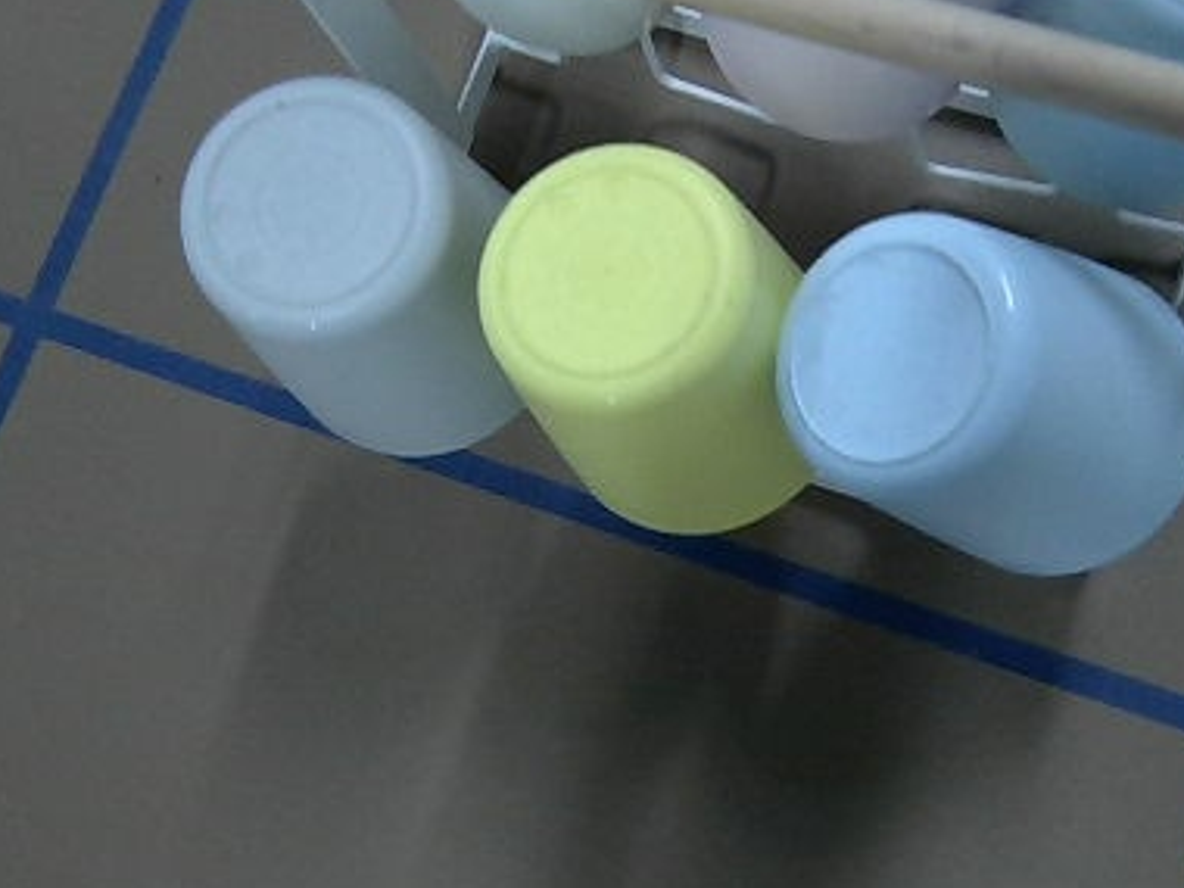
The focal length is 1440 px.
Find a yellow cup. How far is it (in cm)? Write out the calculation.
Pixel: (637, 294)
Endpoints: (547, 430), (778, 245)
Span in the image = sqrt((778 - 547)**2 + (430 - 245)**2) = 296 px
Actual span ~ 6.0 cm
Depth = focal length * actual span / span in the image = 1440 * 6.0 / 296 = 29.2 cm
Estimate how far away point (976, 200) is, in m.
0.441
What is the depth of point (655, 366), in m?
0.276
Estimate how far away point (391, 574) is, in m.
0.441
